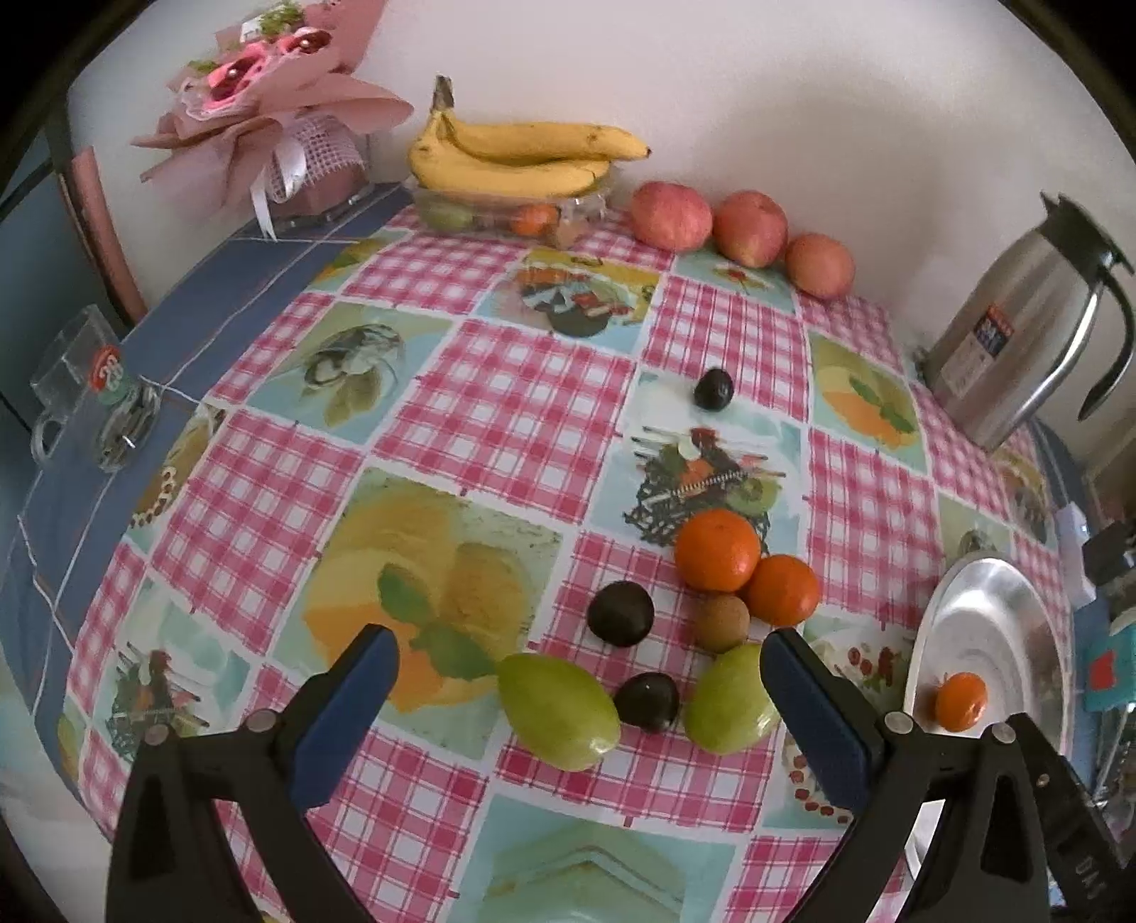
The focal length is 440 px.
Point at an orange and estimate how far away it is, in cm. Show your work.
Pixel: (716, 543)
Edge pixels: (715, 591), (719, 508)
Apparent span = √((719 - 715)² + (591 - 508)²) = 83 px
Physical span ≈ 3.7 cm
Distance = focal length × physical span / apparent span = 440 × 3.7 / 83 = 19.6 cm
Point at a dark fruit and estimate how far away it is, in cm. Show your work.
Pixel: (621, 613)
Edge pixels: (607, 642), (636, 583)
Apparent span = √((636 - 607)² + (642 - 583)²) = 66 px
Physical span ≈ 2.8 cm
Distance = focal length × physical span / apparent span = 440 × 2.8 / 66 = 18.7 cm
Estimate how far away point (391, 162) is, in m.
0.40
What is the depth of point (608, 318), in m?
0.29
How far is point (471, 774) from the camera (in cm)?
15.3
